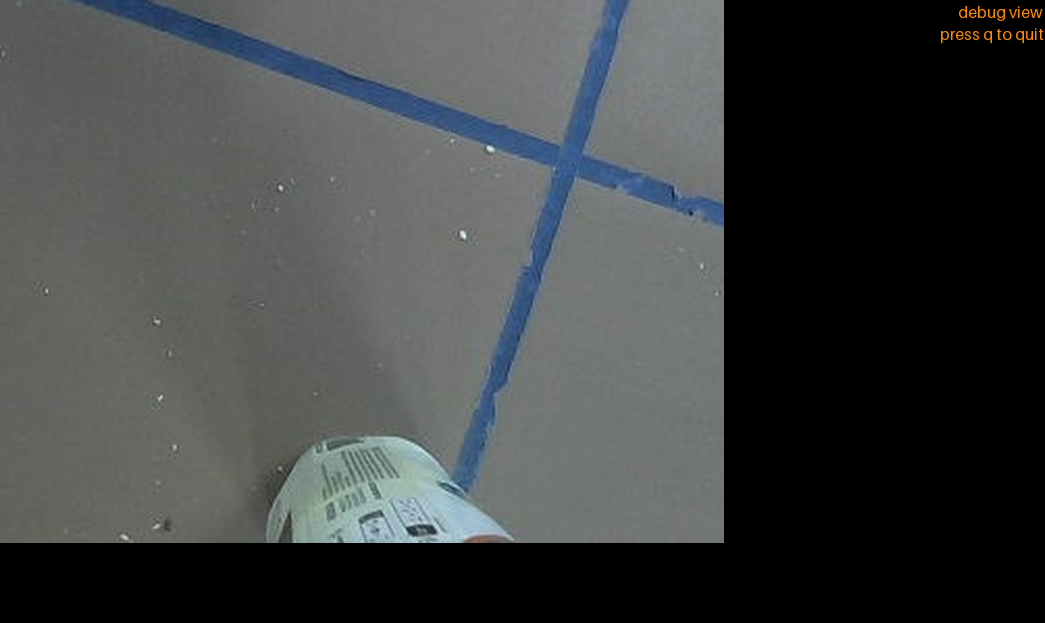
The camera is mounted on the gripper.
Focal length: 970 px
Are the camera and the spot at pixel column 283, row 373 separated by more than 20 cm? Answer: Yes.
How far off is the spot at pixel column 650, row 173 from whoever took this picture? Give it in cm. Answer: ~41.1 cm.
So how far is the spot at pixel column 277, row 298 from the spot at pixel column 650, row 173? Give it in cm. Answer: ~16.6 cm.
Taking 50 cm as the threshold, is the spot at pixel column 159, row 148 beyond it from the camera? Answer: No.
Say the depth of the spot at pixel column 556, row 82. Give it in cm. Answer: ~40.8 cm.
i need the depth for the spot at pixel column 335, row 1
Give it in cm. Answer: ~40.1 cm.
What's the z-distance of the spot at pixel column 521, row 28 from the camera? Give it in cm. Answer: ~40.7 cm.
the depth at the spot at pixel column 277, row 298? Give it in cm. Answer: ~39.6 cm.
